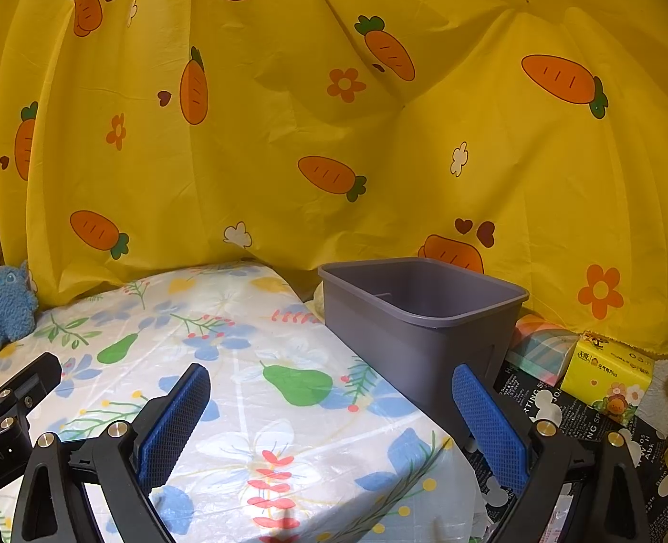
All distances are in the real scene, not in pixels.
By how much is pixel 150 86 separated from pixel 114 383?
19.67 inches

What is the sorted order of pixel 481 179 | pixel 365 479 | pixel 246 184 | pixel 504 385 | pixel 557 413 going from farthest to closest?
pixel 246 184
pixel 481 179
pixel 504 385
pixel 557 413
pixel 365 479

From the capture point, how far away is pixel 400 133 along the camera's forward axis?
63.0 cm

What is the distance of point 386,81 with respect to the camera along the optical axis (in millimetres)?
556

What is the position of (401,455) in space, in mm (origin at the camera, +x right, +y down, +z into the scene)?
(56, 148, 201)

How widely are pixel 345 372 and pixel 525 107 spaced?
49.1cm

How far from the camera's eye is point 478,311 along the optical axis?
0.261m

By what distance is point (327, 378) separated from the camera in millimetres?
302

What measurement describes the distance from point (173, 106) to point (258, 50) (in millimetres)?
242

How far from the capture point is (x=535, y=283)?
428 mm

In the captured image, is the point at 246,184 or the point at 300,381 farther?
the point at 246,184

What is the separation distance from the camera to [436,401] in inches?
10.53

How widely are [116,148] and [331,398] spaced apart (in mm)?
639

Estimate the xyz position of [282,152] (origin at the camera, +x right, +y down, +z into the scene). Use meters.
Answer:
(-0.113, -0.265, 0.613)

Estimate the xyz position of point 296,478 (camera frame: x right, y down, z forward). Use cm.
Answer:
(-2.9, 15.9, 18.4)

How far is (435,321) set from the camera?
239 millimetres

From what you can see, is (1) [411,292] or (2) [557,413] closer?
(2) [557,413]

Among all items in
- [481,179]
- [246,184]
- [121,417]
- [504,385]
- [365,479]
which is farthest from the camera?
[246,184]

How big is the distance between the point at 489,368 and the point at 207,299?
1.504 feet

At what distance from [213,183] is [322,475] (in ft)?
1.642

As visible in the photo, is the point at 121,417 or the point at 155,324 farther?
the point at 155,324

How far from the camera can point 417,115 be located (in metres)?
0.582

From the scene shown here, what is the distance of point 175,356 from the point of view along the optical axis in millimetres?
337
